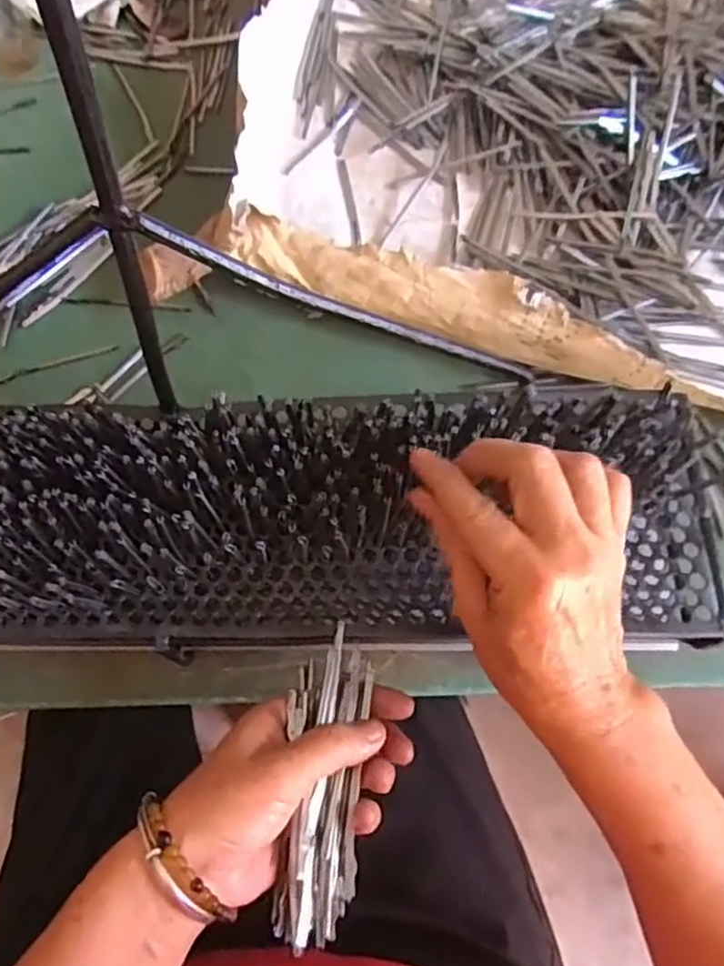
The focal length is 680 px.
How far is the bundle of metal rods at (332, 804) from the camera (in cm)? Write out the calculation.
Opposite edges: (338, 622), (311, 947)
Real span ≈ 15.9 cm
Span in the image = √((338 - 311)² + (947 - 622)²) = 326 px
Depth = focal length × real span / span in the image = 680 × 15.9 / 326 = 33.2 cm
